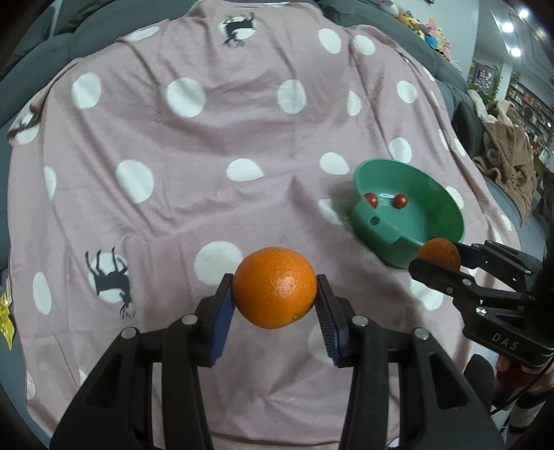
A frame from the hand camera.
Which of the two, the spot at 329,344 or the spot at 213,119, is further from the camera? Answer in a sentence. Answer: Between the spot at 329,344 and the spot at 213,119, the greater distance from the camera belongs to the spot at 213,119.
distance camera the spot at 234,373
(Unit: millimeters) Answer in a sentence. Answer: The estimated depth of the spot at 234,373 from the camera is 170 millimetres.
What is the Euclidean distance between the spot at 311,58 and the spot at 264,382? (Unit: millimeters) Answer in a sentence. Answer: Measured in 3D, the distance from the spot at 311,58 to the spot at 264,382 is 503 millimetres.
